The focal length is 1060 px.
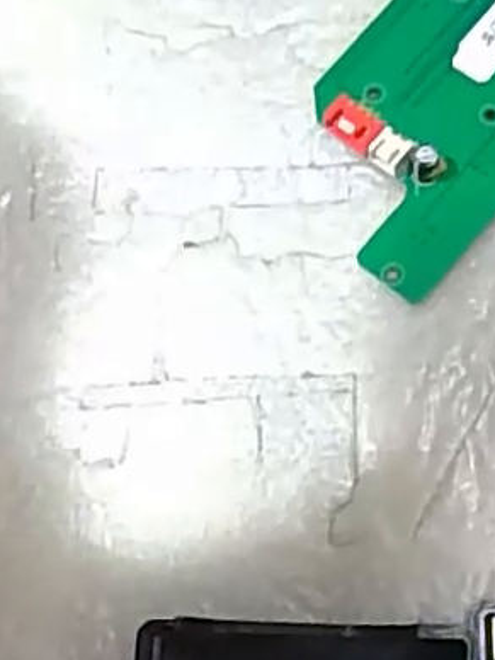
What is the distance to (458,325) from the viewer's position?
0.759ft

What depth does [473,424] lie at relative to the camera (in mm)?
226

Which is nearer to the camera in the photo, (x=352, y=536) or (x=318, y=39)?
(x=352, y=536)

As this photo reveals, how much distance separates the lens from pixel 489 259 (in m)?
0.23

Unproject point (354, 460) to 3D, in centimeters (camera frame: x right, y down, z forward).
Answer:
(2.3, 2.8, 22.8)

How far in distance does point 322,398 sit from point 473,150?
6.7 cm

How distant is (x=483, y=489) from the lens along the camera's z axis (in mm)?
221

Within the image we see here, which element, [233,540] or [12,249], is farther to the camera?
[12,249]

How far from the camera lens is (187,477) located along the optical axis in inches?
9.10

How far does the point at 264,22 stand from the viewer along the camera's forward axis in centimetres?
26.3

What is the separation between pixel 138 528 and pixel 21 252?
2.74 inches

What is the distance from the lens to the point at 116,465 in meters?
0.23

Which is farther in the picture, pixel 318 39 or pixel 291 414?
pixel 318 39

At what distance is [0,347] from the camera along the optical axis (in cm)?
24.5

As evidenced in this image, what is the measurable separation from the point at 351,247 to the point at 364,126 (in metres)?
0.03

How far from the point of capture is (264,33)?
263 millimetres

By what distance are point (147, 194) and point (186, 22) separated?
0.05 metres

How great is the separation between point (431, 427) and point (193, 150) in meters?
0.09

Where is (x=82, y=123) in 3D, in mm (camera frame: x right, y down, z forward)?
(-38, -49, 257)

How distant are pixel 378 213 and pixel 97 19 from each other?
0.280 feet

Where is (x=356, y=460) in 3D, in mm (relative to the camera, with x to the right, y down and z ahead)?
(24, 28, 228)
